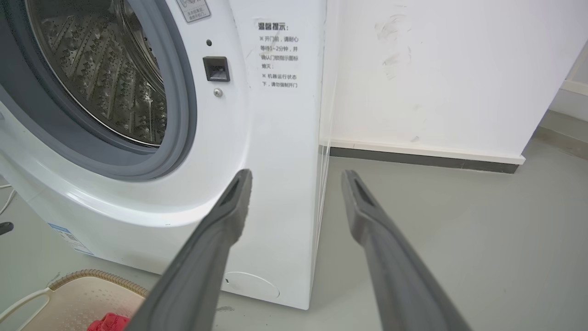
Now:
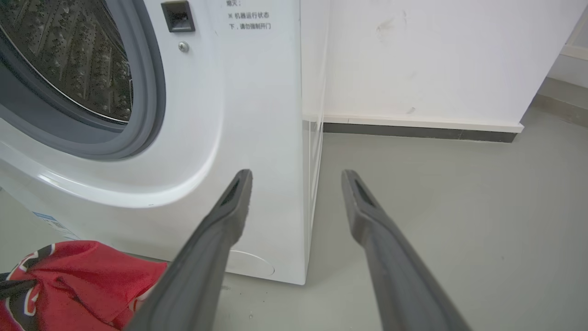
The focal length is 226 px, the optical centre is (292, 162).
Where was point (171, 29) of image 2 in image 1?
[208, 78]
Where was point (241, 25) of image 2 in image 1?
[272, 83]
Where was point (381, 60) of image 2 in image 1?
[387, 92]
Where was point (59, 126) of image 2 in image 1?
[90, 147]
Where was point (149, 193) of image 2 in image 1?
[168, 213]
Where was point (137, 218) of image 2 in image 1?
[153, 236]
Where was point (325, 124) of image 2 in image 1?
[332, 148]
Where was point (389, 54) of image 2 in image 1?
[394, 87]
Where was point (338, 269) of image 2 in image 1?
[342, 295]
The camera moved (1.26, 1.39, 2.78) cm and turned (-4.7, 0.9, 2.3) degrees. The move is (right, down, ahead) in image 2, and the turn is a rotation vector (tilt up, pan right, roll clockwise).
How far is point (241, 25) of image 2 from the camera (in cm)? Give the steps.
In image 1: (272, 83)
Lens distortion: small
Without the rotation = (272, 83) rotated by (4.7, -0.9, -2.3) degrees = (264, 62)
Shift in y = 62 - 25 = 37 px
Pixels from centre = 62 - 162 = -100 px
Depth = (focal length · move down - pixels from centre · move ahead) / shift = (226 · 1.39 - (-100) · 2.78) / 37 = (314.14 - (-278)) / 37 = 592.14 / 37 = 16.0 cm
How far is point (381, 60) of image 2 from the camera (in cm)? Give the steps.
In image 1: (387, 92)
Lens distortion: small
Without the rotation = (387, 92) rotated by (4.7, -0.9, -2.3) degrees = (382, 68)
Shift in y = 68 - 60 = 8 px, too small to triangulate
Estimated depth ≈ 71.1 cm
